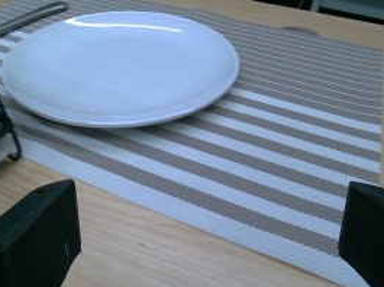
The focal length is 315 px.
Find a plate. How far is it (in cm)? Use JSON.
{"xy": [122, 61], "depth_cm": 29.6}
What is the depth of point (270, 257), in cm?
17.0
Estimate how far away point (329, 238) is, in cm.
17.8
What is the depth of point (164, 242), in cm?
17.4
